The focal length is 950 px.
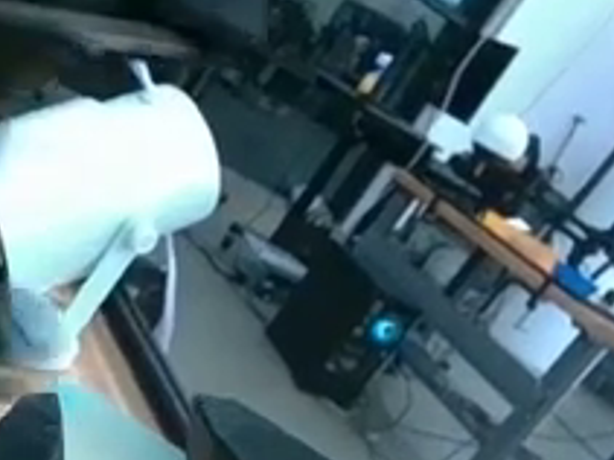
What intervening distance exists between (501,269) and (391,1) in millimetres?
1620

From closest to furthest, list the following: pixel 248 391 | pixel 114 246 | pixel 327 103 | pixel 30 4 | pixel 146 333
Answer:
pixel 30 4
pixel 114 246
pixel 146 333
pixel 248 391
pixel 327 103

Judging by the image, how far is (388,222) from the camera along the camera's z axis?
12.665 ft

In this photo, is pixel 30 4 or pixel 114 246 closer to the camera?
pixel 30 4

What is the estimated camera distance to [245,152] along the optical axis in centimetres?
450.0

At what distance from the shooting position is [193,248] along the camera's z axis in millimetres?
4097

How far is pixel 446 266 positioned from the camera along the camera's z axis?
377.3cm

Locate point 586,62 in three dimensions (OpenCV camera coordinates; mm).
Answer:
(1184, -734, 4700)

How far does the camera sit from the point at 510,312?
363.1cm

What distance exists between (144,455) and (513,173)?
11.014 ft

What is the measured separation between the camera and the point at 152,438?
1.412 ft

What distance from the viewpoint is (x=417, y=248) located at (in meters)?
3.82

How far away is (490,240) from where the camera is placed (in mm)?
3380

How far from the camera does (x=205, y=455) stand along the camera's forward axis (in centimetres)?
10.0

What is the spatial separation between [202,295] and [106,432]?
10.989 ft

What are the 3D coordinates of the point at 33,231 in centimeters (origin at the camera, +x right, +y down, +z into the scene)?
(-15.1, 0.0, 51.3)

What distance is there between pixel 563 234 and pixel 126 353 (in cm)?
320.4

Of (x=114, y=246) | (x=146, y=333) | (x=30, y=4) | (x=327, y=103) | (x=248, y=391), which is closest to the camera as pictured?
(x=30, y=4)

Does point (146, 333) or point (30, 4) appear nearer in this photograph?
point (30, 4)

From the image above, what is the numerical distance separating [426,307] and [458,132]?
68.6 cm

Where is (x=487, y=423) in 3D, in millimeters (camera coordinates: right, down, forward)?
(592, 668, 3481)

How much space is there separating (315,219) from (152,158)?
3418 millimetres
